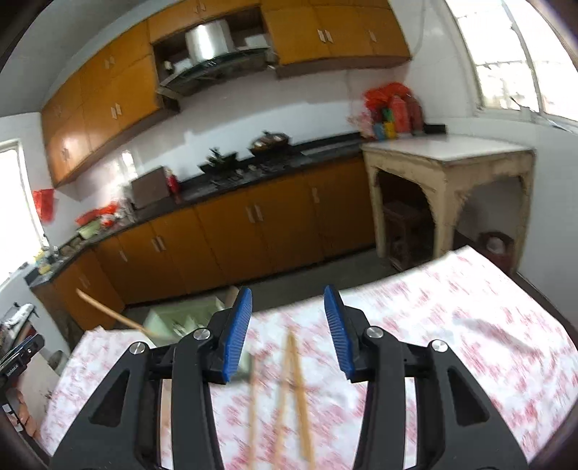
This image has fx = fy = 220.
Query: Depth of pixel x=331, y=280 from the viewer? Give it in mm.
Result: 1482 mm
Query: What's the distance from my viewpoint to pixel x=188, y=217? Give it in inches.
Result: 55.3 in
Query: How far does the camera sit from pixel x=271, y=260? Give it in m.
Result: 1.600 m
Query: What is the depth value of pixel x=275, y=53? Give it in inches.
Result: 47.0 in
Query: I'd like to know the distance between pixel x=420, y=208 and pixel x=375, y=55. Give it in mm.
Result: 1248 mm
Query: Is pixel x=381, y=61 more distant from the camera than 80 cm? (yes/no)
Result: yes
